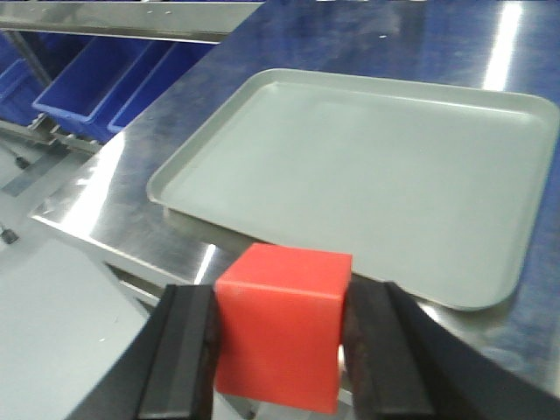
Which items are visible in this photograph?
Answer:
A gripper, a red block, a pale shallow tray, a shiny metal table and some blue bins are visible.
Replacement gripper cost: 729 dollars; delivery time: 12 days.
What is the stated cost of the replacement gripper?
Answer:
729 dollars
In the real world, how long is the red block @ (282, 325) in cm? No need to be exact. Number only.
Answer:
5
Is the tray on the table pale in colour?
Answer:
Yes, it is pale.
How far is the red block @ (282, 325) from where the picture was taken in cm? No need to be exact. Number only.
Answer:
11
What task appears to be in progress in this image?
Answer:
The gripper appears to be moving a red block at or near a pale tray.
